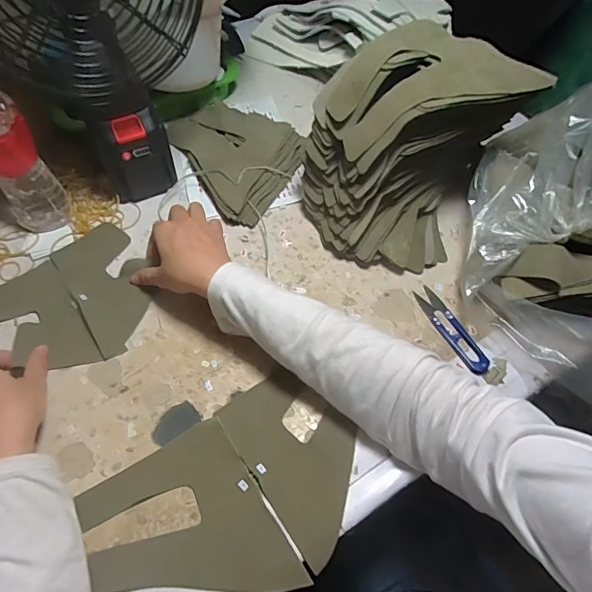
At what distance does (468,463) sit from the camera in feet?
0.919

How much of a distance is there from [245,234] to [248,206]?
0.033 meters

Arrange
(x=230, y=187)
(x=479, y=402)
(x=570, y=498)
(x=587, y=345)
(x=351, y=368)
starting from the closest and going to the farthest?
(x=570, y=498) → (x=479, y=402) → (x=351, y=368) → (x=587, y=345) → (x=230, y=187)

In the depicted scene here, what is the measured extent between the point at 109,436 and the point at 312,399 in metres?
0.180

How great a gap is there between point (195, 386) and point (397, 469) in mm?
194

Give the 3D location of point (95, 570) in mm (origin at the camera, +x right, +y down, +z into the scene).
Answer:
(-149, 203, 317)

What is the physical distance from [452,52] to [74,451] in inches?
18.99

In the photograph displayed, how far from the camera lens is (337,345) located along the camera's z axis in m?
0.344

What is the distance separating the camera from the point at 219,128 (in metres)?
0.563

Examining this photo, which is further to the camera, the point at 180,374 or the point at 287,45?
the point at 287,45

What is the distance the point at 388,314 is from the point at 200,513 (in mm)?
251

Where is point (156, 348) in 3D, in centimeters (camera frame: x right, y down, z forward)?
(-13.6, 5.2, 41.6)

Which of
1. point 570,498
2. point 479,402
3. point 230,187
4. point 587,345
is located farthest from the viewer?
point 230,187

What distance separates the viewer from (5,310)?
43.5 centimetres

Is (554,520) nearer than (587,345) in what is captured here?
Yes

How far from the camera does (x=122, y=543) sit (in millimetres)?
329

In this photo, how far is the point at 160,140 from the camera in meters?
0.469

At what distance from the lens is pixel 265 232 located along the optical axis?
497mm

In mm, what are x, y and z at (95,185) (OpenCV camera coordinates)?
(-248, -137, 528)

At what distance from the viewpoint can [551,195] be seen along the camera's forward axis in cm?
39.0

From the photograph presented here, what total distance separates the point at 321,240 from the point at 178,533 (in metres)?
0.316

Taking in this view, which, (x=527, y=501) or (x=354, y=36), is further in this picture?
(x=354, y=36)

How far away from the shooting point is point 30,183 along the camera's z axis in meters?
0.444
